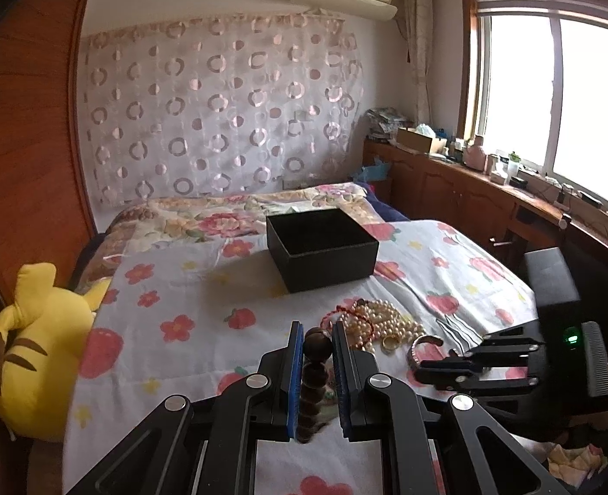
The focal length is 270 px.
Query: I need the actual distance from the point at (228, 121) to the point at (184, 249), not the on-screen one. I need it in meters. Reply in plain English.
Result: A string stretched from the point at (228, 121) to the point at (184, 249) would measure 1.75 m.
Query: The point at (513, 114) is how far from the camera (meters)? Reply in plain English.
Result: The point at (513, 114) is at a depth of 1.30 m.
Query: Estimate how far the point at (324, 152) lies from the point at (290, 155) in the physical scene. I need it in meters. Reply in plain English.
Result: Taking depth into account, the point at (290, 155) and the point at (324, 152) are 0.30 m apart.
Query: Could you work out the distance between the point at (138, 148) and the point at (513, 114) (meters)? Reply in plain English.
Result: Going straight from the point at (138, 148) to the point at (513, 114) covers 2.78 m.
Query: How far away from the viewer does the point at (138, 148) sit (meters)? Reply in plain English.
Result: By my estimate, the point at (138, 148) is 1.66 m from the camera.
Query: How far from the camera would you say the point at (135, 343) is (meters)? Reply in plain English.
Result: The point at (135, 343) lies at roughly 0.25 m from the camera.
